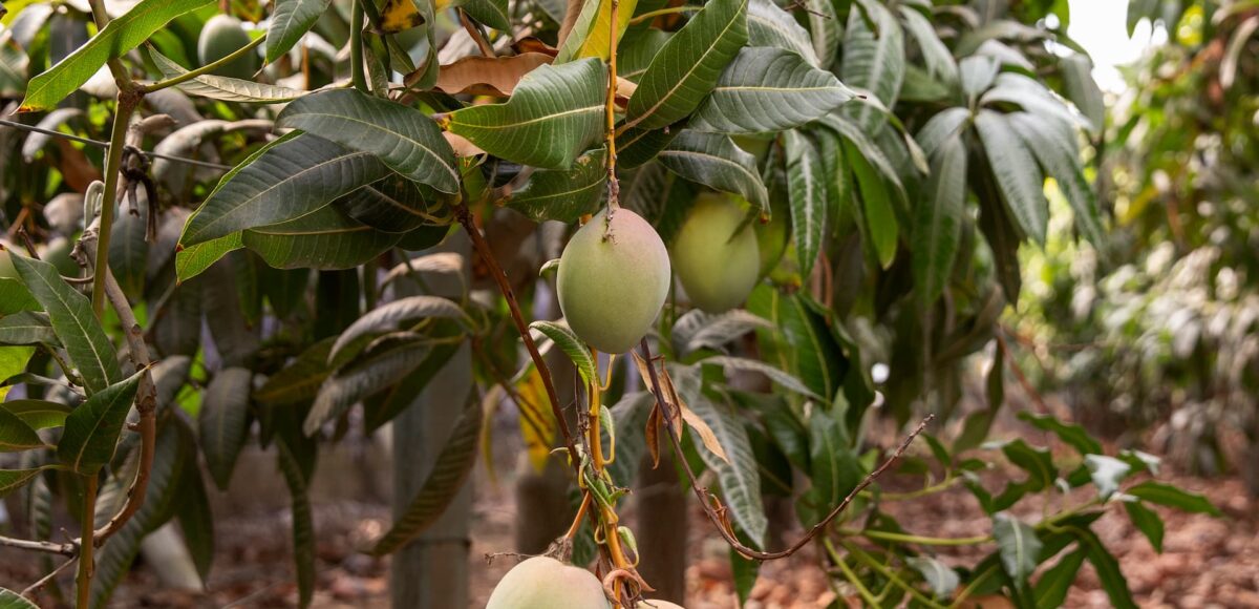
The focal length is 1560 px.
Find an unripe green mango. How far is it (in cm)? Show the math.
Pixel: (613, 280)
Endpoints: (602, 351), (623, 208)
Span in the image = sqrt((623 - 602)^2 + (351 - 208)^2) = 145 px
Real span: about 10.2 cm
Depth = focal length * real span / span in the image = 1560 * 10.2 / 145 = 109.7 cm
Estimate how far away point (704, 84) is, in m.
1.18
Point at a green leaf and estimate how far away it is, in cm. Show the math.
Pixel: (279, 187)
Endpoints: (184, 227), (370, 154)
Span in the image = sqrt((370 - 184)^2 + (227 - 154)^2) = 200 px
Real span: about 14.3 cm
Depth = focal length * real span / span in the image = 1560 * 14.3 / 200 = 111.5 cm
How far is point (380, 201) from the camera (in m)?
1.22
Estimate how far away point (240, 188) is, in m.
1.09
